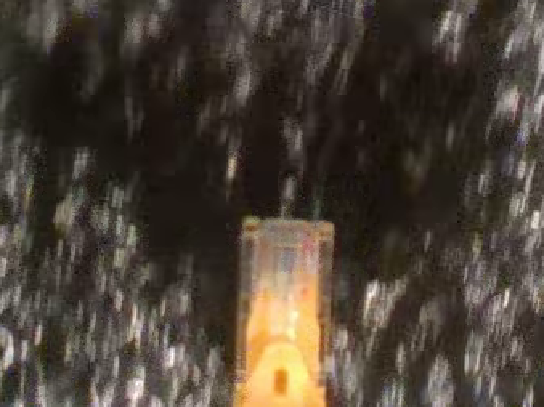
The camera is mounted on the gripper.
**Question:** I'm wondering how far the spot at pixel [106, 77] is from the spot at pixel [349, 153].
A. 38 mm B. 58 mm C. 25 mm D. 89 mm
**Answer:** A

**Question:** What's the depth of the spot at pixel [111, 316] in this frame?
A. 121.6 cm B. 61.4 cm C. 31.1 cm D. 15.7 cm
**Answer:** D

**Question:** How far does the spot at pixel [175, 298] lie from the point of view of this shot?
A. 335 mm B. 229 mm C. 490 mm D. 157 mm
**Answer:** D

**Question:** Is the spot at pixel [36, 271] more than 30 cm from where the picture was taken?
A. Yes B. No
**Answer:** B

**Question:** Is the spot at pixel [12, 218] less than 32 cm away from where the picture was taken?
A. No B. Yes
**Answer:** B

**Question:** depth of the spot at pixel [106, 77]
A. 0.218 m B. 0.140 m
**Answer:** B

